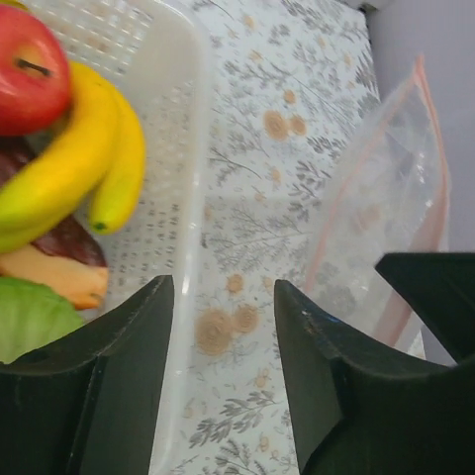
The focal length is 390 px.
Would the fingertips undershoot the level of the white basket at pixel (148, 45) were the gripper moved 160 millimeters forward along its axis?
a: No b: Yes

b

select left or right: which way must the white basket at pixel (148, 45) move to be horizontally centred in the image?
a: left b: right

b

